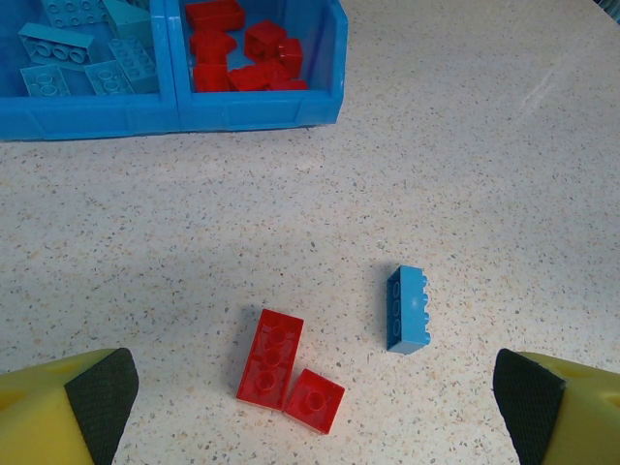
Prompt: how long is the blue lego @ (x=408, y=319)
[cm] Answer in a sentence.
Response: I make the blue lego @ (x=408, y=319) about 6.7 centimeters.

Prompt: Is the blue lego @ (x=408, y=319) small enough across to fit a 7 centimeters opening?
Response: yes

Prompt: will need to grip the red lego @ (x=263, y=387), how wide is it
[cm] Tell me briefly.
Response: Something like 3.1 centimeters.

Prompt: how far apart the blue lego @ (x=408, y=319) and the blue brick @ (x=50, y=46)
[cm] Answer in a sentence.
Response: I'd say 41.9 centimeters.

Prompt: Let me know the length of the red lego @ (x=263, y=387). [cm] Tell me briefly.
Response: About 6.1 centimeters.

